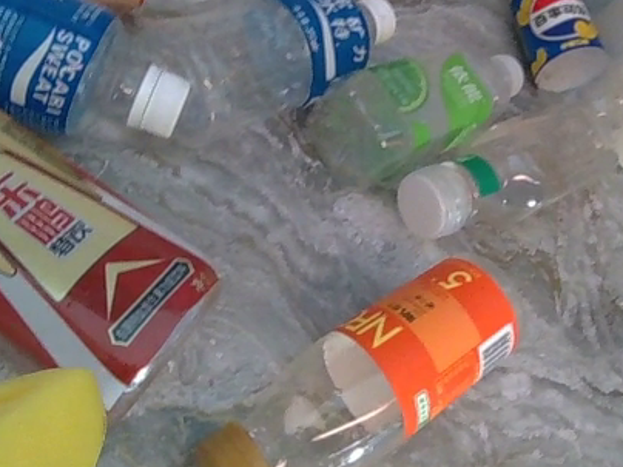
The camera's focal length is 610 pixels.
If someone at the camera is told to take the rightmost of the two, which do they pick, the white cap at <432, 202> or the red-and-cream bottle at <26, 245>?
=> The white cap.
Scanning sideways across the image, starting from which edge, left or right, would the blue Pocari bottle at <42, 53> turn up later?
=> Right.
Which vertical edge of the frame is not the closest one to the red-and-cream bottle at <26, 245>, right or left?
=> Right.
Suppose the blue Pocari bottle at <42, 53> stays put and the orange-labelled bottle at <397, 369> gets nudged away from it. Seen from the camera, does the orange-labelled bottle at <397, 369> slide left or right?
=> Right.
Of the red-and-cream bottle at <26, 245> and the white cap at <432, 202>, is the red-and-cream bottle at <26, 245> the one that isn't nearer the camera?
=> No.
